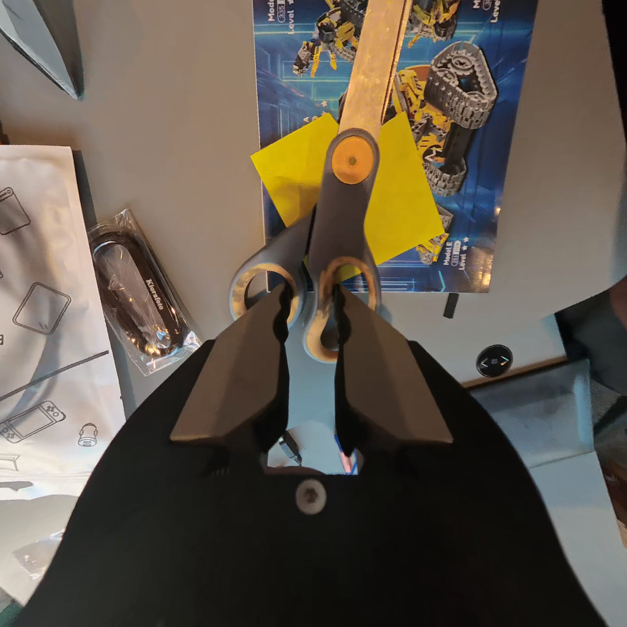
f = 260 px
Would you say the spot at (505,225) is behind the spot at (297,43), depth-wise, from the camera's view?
Yes
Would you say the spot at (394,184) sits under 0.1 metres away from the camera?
No
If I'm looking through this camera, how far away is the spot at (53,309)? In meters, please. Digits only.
0.147
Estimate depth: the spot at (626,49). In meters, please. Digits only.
0.130
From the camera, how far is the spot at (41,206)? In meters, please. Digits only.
0.137
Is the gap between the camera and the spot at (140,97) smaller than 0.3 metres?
Yes
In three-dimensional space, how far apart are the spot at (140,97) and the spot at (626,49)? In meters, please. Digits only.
0.243
